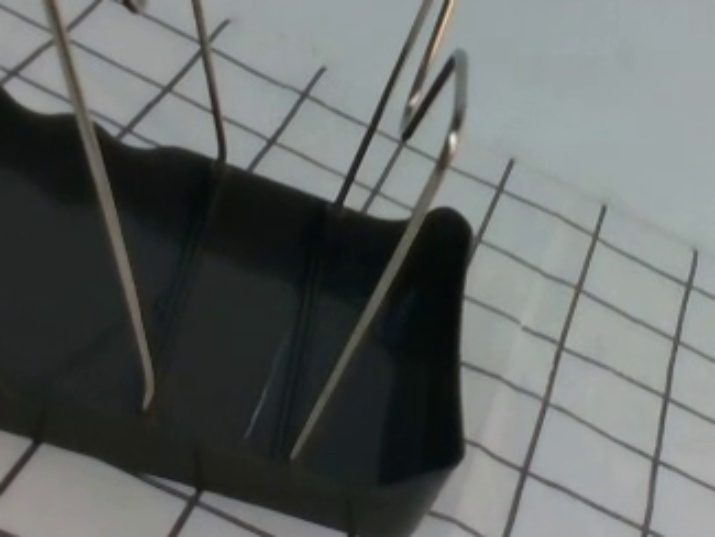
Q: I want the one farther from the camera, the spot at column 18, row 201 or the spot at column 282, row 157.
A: The spot at column 282, row 157.
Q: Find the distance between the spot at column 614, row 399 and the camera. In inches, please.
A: 20.4 inches.
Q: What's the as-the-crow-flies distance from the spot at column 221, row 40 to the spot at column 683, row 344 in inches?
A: 9.7 inches.
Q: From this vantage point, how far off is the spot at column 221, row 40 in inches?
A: 24.1 inches.
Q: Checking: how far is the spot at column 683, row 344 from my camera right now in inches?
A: 22.1 inches.
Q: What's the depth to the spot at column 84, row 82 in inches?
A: 21.9 inches.
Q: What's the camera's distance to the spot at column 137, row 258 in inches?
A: 19.1 inches.
